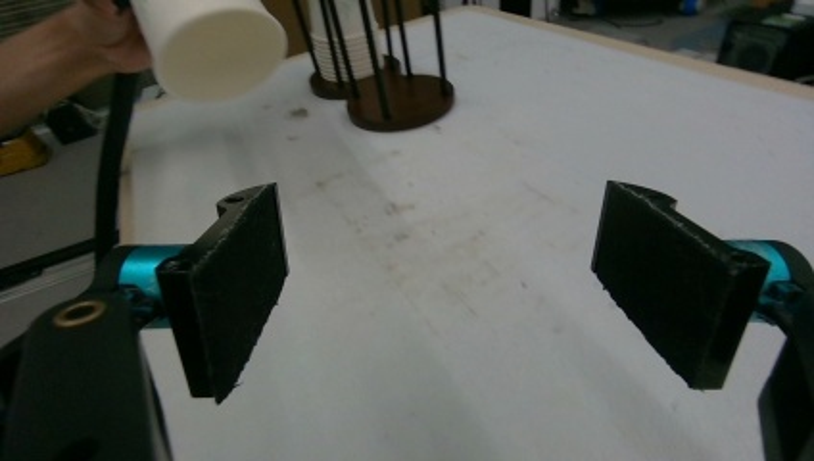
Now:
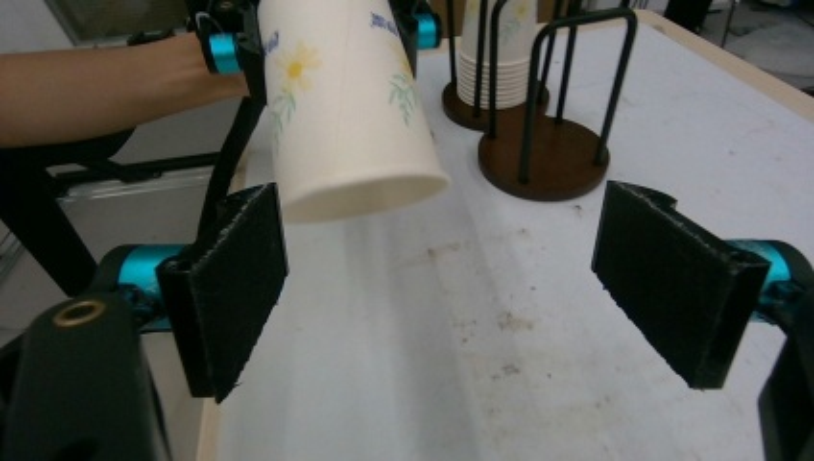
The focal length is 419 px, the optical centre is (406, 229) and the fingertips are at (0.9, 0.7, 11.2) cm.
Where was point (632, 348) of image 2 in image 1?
[494, 199]
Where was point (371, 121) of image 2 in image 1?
out of view
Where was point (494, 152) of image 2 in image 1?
[360, 106]
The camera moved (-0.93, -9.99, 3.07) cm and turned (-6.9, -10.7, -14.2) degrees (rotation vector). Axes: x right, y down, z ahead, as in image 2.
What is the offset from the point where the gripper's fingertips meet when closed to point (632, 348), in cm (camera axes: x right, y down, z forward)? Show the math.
Match in image 1: (494, 199)
Lens distortion: small
Corrected for the turn = (494, 199) rotated by (6.9, 10.7, 14.2) degrees = (593, 179)
Disparity in y = 179 − 348 = -169 px
Pixels from centre = 179 − 229 = -50 px
Depth = (focal length × move down − pixels from centre × move ahead) / disparity = (419 × (-9.99) − (-50) × 3.07) / (-169) = (-4185.81 − (-153.5)) / (-169) = -4032.31 / (-169) = 23.9 cm
Right of the camera = (x − centre x) × depth / focal length = (632 − 406) × 23.9 / 419 = 12.9 cm
Down from the camera = (y − centre y) × depth / focal length = (348 − 229) × 23.9 / 419 = 6.8 cm
From the fingertips = (right, down, depth) − fingertips = (12.9, 6.8, 23.9) − (0.9, 0.7, 11.2) = (12.0, 6.1, 12.7) cm
If I closed now, would that point be between the fingertips? no
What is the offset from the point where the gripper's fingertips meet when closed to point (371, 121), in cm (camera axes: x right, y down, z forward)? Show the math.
Match in image 1: out of view, so can't triangulate
Depth by eye ≈ 13.6 cm
Right of the camera = (x − centre x) × depth / focal length = (371 − 406) × 13.6 / 419 = -1.1 cm
Down from the camera = (y − centre y) × depth / focal length = (121 − 229) × 13.6 / 419 = -3.5 cm
From the fingertips = (right, down, depth) − fingertips = (-1.1, -3.5, 13.6) − (0.9, 0.7, 11.2) = (-2.0, -4.2, 2.4) cm
If I closed now, would that point be between the fingertips? no
